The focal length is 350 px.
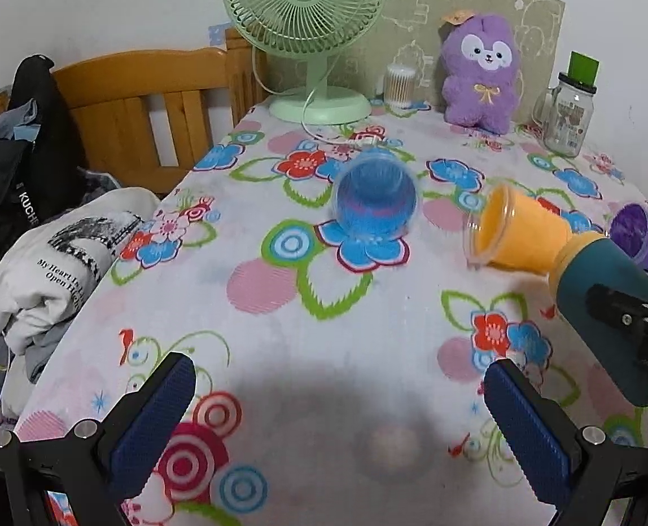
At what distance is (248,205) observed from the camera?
1.130 ft

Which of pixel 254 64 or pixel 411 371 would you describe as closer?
pixel 411 371

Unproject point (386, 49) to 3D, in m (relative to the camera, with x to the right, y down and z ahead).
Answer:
(0.113, -0.398, 0.551)

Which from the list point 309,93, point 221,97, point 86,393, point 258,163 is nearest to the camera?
point 86,393

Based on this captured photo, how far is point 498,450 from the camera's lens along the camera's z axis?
0.17 metres

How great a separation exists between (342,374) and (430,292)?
9.8 cm

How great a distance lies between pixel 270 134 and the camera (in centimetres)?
47.8

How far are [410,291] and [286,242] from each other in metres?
0.12

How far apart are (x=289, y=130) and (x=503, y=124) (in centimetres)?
36.2

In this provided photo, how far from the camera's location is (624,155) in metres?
0.56

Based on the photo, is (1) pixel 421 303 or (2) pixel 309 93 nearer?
(1) pixel 421 303

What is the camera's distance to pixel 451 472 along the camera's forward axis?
0.527 ft

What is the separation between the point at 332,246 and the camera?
0.30 meters

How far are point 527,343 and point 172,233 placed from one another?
322 mm

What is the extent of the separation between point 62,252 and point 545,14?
898mm

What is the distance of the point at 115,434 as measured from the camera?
6.5cm

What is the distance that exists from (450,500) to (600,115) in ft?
2.57

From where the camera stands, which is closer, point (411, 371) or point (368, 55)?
point (411, 371)

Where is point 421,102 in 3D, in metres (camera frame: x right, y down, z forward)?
(0.190, -0.313, 0.608)

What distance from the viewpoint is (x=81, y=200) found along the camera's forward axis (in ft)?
2.40

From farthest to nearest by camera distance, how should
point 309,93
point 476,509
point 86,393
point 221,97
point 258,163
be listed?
point 221,97
point 309,93
point 258,163
point 86,393
point 476,509

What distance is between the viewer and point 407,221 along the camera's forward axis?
0.981 ft

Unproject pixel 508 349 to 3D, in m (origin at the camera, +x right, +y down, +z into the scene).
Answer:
(0.133, 0.063, 0.220)
